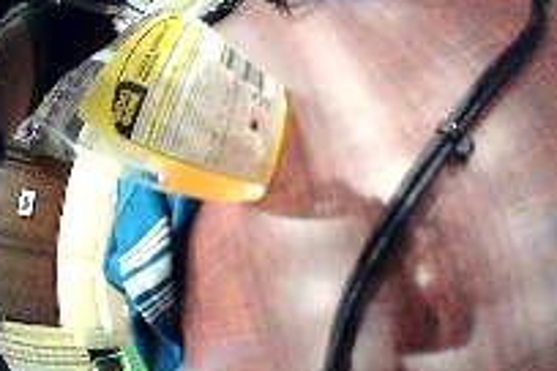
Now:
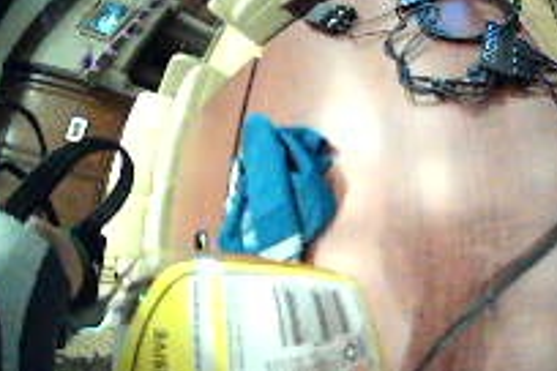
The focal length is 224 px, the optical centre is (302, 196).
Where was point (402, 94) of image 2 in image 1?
[281, 15]
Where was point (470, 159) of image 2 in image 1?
[374, 25]
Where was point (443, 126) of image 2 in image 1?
[329, 14]
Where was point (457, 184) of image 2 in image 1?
[364, 55]
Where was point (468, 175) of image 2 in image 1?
[377, 40]
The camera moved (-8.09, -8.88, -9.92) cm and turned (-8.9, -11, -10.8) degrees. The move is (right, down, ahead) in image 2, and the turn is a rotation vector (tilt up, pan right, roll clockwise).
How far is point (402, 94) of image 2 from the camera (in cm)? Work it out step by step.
Match in image 1: (281, 15)
Lens distortion: too large to triangulate
Estimated depth ≈ 25.4 cm
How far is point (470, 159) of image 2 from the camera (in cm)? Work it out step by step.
Match in image 1: (374, 25)
Lens distortion: too large to triangulate
Estimated depth ≈ 19.0 cm
